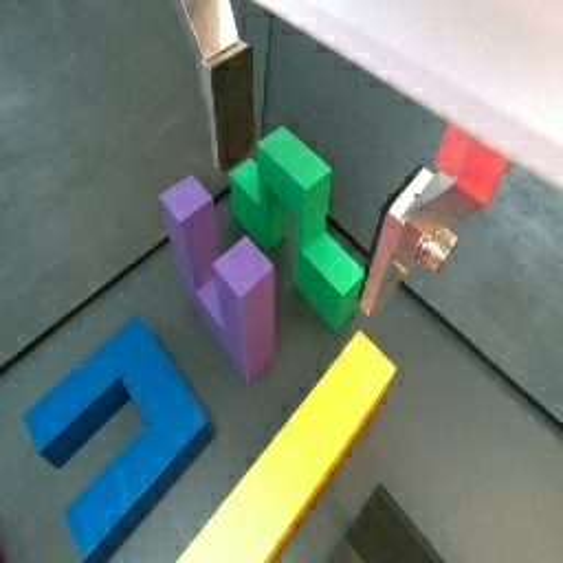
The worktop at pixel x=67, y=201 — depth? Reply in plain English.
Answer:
Depth: 12.6 inches.
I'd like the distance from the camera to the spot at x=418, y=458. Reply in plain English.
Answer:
Maybe 10.8 inches.
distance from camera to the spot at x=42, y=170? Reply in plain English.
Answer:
Looks like 12.1 inches.
